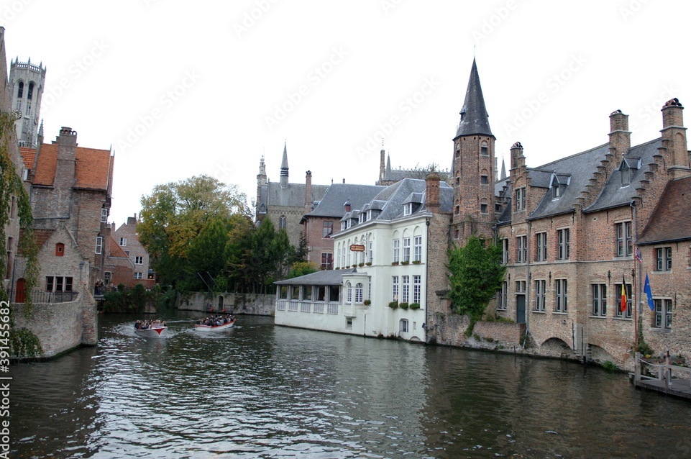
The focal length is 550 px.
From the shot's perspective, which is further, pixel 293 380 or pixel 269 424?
pixel 293 380

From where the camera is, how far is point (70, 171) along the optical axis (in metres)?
40.5

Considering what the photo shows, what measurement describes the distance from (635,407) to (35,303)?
25.8 meters

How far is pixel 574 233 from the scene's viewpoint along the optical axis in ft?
98.9

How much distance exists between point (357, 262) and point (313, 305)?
5.42 metres

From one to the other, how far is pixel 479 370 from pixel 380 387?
266 inches

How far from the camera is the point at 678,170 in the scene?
90.8 ft

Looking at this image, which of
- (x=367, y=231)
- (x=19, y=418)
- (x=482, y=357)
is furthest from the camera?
(x=367, y=231)

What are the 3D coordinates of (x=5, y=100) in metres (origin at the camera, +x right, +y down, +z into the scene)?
(-16.88, -6.41, 27.56)

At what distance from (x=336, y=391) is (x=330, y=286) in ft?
88.2

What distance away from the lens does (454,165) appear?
39.9m

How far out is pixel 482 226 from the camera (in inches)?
1491

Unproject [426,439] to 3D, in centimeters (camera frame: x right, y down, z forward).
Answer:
(228, 590, 1547)

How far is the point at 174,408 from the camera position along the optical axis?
18.2 metres

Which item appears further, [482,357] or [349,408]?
[482,357]

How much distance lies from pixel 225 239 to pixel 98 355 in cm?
4169

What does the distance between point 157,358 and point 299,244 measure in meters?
44.1

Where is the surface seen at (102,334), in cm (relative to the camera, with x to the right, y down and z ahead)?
(-1734, 747, 3952)

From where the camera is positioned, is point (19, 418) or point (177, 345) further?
point (177, 345)

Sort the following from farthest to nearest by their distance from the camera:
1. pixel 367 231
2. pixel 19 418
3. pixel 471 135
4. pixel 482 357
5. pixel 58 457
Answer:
pixel 367 231 > pixel 471 135 > pixel 482 357 > pixel 19 418 > pixel 58 457

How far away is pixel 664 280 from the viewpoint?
2486 cm

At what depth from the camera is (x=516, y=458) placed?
45.7 feet

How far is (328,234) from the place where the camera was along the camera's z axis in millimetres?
70384
